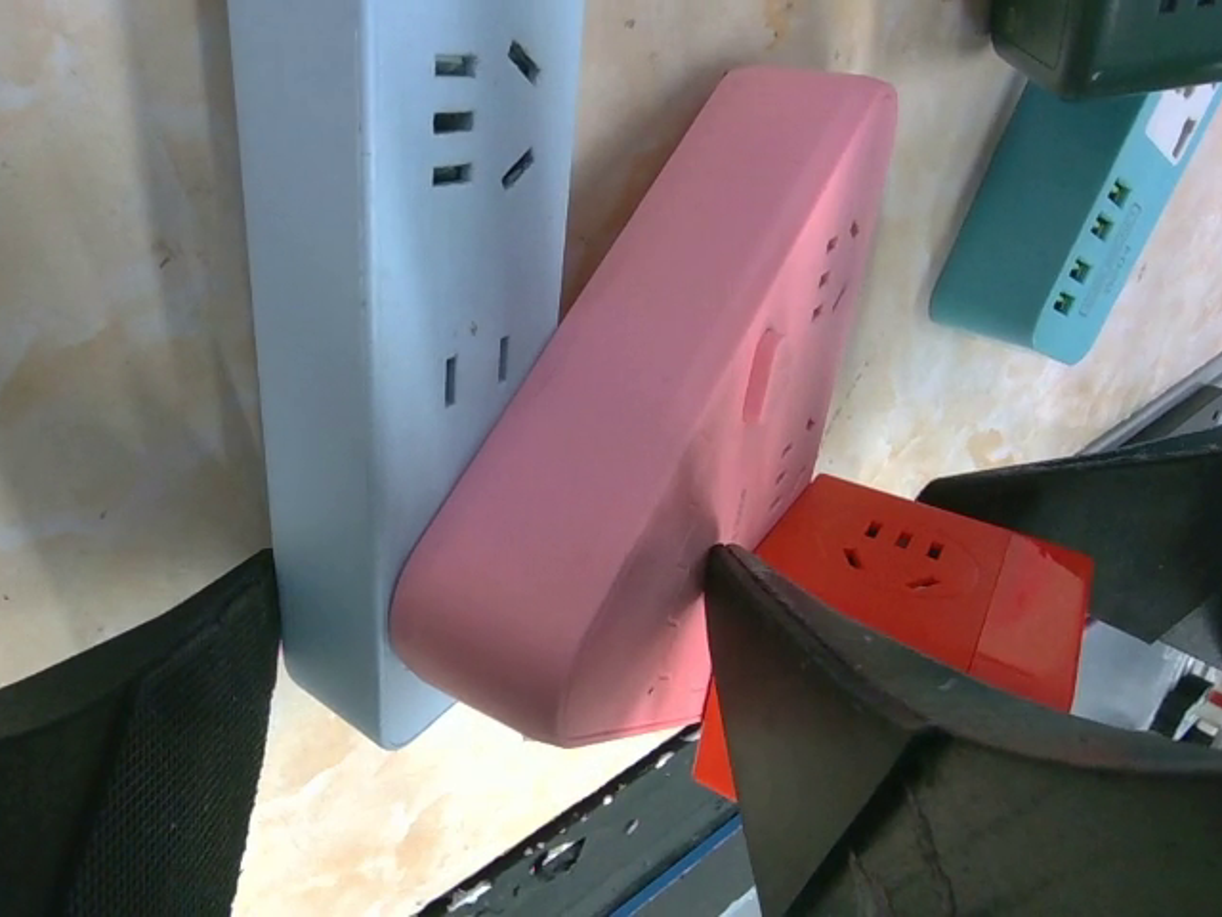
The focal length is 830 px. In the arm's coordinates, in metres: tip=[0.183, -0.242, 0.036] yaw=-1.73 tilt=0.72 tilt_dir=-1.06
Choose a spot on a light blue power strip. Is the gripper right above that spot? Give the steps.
Light blue power strip: pixel (1091, 157)
Where the gripper would land: (500, 565)
Error right in the picture ≈ 0.191 m
Error up in the picture ≈ 0.061 m
Picture right, in the arm's axes = (cos(yaw), sin(yaw)) = (cos(-1.73), sin(-1.73)) = (-0.159, -0.987)
Picture up, in the arm's axes = (-sin(yaw), cos(yaw)) = (0.987, -0.159)
Move = error right · picture right + error up · picture up = 0.191 · (-0.159, -0.987) + 0.061 · (0.987, -0.159) = (0.030, -0.198) m
Target = tip + move = (0.183, -0.242) + (0.030, -0.198) = (0.213, -0.440) m
Distance to move = √(0.030² + (-0.198)²) = 0.200 m
Lined up (within 0.02 m)? 0.200 ≥ 0.02, so no
